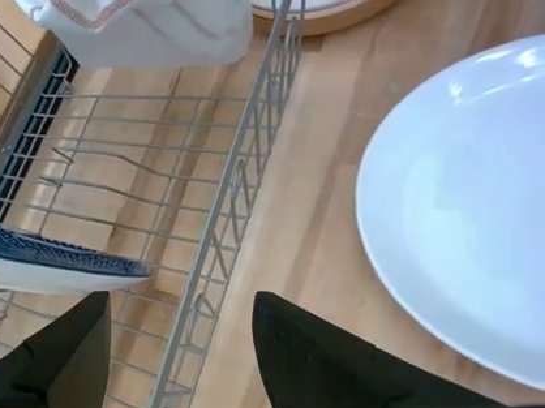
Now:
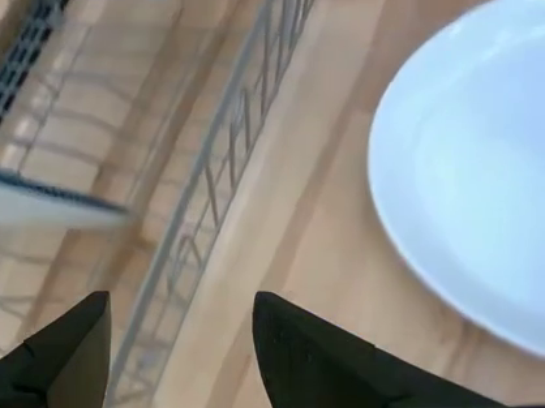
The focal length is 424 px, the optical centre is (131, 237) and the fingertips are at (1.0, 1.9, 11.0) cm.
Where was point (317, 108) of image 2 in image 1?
[307, 165]
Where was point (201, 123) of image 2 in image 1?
[204, 182]
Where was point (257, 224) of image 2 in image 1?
[262, 273]
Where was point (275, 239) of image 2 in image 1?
[280, 286]
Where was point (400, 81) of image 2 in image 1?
[384, 133]
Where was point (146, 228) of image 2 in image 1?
[160, 281]
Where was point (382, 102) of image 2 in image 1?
[366, 154]
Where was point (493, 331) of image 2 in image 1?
[484, 365]
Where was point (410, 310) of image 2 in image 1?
[407, 346]
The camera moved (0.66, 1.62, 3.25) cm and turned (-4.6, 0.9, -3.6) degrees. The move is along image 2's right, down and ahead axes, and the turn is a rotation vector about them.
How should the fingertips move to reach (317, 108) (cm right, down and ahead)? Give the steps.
Match in image 1: (307, 165)
Lens distortion: small
With the camera's turn undone = (307, 165) rotated by (4.6, -0.9, 3.6) degrees = (307, 141)
Disparity in y = 141 - 108 = 33 px
Pixels from centre = 141 - 237 = -96 px
Depth = (focal length * move down - pixels from centre * move ahead) / disparity = (424 * 1.62 - (-96) * 3.25) / 33 = (686.88 - (-312)) / 33 = 998.88 / 33 = 30.3 cm
Right of the camera = (x - centre x) * depth / focal length = (317 - 131) * 30.3 / 424 = 13.3 cm
Down from the camera = (y - centre y) * depth / focal length = (108 - 237) * 30.3 / 424 = -9.2 cm
Offset = (right, down, depth) - fingertips = (13.3, -9.2, 30.3) - (1.0, 1.9, 11.0) = (12.3, -11.1, 19.3) cm
Between the fingers? no
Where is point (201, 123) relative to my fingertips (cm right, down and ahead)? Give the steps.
Match in image 1: (204, 182)
Lens distortion: small
With the camera's turn undone = (204, 182) rotated by (4.6, -0.9, 3.6) degrees = (203, 152)
Disparity in y = 152 - 123 = 29 px
Pixels from centre = 152 - 237 = -85 px
Depth = (focal length * move down - pixels from centre * move ahead) / disparity = (424 * 1.62 - (-85) * 3.25) / 29 = (686.88 - (-276.25)) / 29 = 963.13 / 29 = 33.2 cm
Right of the camera = (x - centre x) * depth / focal length = (201 - 131) * 33.2 / 424 = 5.5 cm
Down from the camera = (y - centre y) * depth / focal length = (123 - 237) * 33.2 / 424 = -8.9 cm
Offset = (right, down, depth) - fingertips = (5.5, -8.9, 33.2) - (1.0, 1.9, 11.0) = (4.5, -10.8, 22.2) cm
Between the fingers? no
